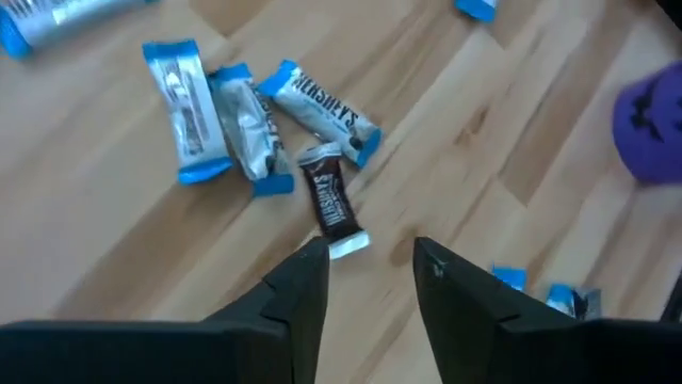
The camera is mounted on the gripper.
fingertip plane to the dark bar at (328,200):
12.4 cm
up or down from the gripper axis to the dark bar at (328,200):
down
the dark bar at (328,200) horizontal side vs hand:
left
